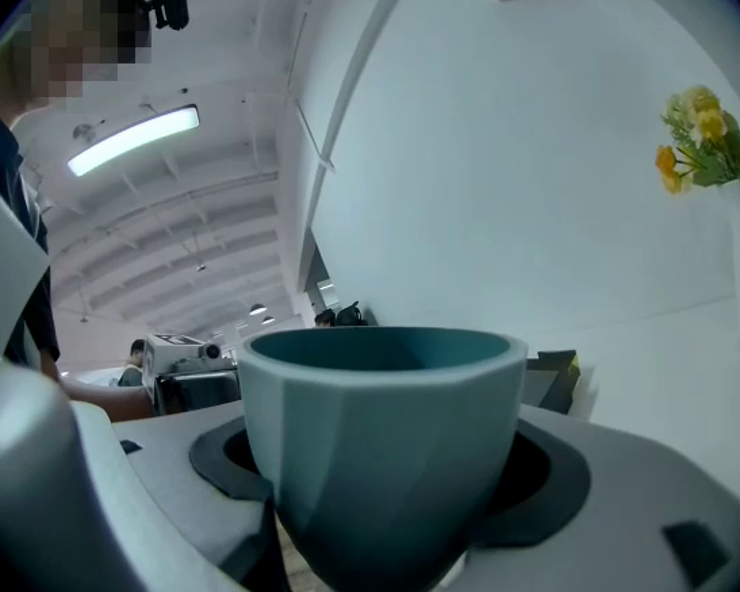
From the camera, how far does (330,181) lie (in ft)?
4.413

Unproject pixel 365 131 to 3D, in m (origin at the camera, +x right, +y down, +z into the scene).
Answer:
(-0.031, -0.791, 0.823)

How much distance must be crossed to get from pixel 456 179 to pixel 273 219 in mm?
4156

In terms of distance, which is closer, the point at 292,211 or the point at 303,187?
the point at 303,187

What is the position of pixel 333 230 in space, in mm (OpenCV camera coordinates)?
(-302, -534, 1613)

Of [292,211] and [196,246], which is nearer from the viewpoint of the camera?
[292,211]

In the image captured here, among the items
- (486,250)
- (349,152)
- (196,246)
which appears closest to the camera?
(486,250)

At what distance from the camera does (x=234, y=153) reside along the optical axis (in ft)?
6.516

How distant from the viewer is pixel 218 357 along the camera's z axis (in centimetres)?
21.9

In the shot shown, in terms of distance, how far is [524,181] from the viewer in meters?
0.382

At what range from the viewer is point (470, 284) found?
0.664 m

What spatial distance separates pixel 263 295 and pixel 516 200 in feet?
21.970

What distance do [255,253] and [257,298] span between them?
173.5 cm

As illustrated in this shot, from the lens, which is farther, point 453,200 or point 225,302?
point 225,302

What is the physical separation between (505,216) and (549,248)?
0.479ft

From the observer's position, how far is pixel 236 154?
2.017 meters

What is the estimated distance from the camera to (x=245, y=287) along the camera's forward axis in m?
5.502

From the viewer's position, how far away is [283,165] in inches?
83.78

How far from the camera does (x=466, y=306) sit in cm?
71.8

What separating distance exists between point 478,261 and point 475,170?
0.280m

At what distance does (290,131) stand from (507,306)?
225.0cm

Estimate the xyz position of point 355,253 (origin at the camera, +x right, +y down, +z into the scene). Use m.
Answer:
(-0.106, -0.299, 1.415)

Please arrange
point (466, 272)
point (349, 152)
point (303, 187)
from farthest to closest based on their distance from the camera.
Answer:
point (303, 187)
point (349, 152)
point (466, 272)
